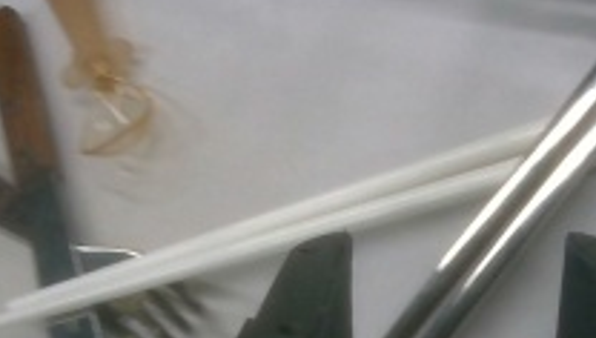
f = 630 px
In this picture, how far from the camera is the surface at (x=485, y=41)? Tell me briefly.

The surface at (x=485, y=41) sits about 7.2 inches away.

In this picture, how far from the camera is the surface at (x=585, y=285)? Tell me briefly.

The surface at (x=585, y=285) sits about 3.2 inches away.

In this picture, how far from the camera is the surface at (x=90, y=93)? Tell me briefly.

The surface at (x=90, y=93) sits about 9.7 inches away.

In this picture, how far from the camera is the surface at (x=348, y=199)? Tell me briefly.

The surface at (x=348, y=199) sits about 6.9 inches away.

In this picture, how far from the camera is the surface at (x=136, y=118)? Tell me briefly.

The surface at (x=136, y=118) sits about 9.0 inches away.

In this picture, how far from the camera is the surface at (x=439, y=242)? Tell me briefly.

The surface at (x=439, y=242) sits about 6.2 inches away.

